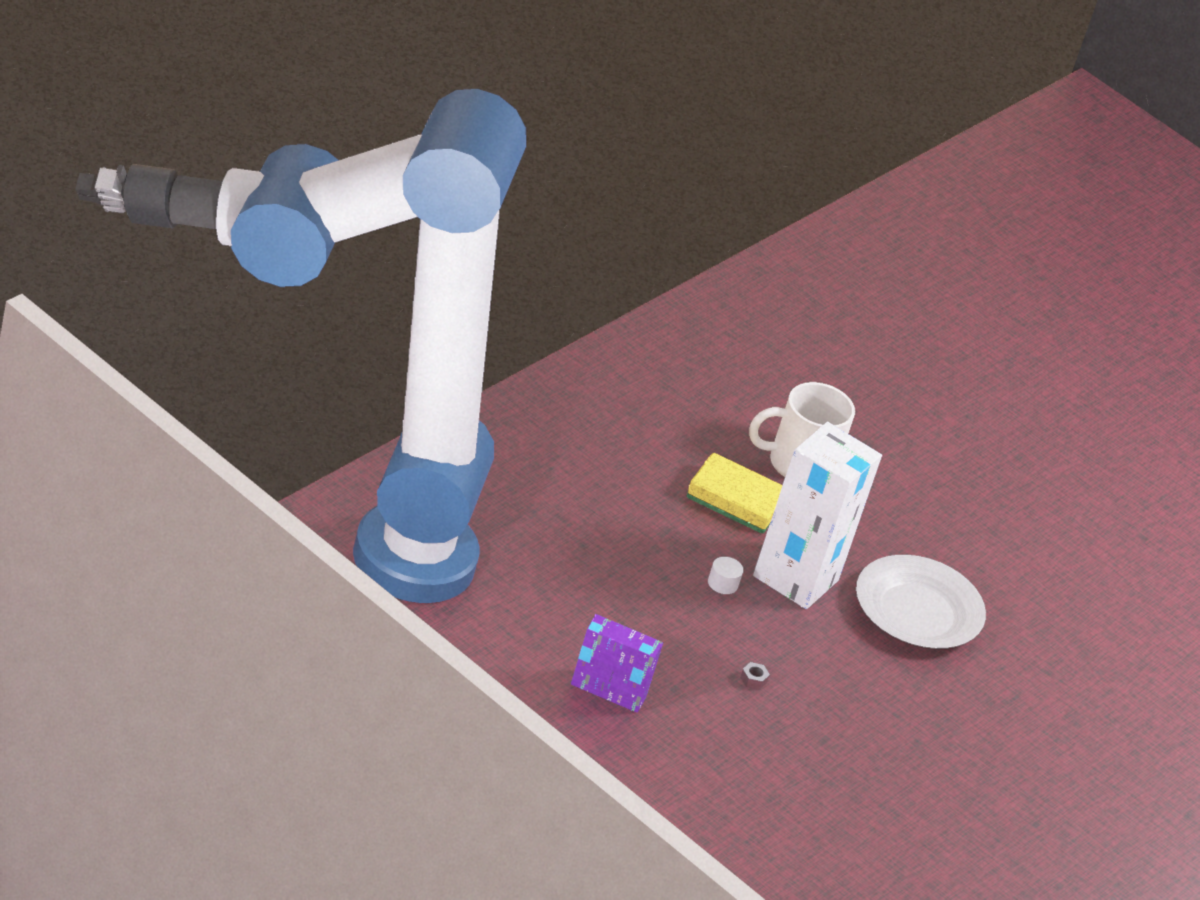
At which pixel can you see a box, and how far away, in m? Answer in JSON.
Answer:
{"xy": [616, 663], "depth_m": 4.559}

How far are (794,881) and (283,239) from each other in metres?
0.842

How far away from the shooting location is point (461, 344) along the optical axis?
4.451 metres

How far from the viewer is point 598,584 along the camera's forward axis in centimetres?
472.8

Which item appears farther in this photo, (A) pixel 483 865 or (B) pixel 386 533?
(B) pixel 386 533

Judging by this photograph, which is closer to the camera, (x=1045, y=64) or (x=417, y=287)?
(x=417, y=287)

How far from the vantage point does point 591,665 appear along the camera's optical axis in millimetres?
4573

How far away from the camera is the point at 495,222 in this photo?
4382mm

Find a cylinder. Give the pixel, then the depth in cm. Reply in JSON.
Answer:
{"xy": [725, 575], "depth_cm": 474.8}

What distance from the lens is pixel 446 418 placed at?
4.509m

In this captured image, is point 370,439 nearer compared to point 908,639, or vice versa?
point 908,639

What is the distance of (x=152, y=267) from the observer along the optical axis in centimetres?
636.1

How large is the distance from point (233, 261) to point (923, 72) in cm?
137.1

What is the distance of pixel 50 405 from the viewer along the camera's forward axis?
13.494ft

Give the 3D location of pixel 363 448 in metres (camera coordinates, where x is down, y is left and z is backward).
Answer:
(-0.002, 0.337, -6.160)

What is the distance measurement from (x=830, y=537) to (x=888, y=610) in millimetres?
142

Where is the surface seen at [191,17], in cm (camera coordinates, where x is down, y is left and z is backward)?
(-68.5, 64.7, -684.9)

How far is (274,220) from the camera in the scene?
172.33 inches

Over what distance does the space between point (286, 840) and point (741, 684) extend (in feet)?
2.325
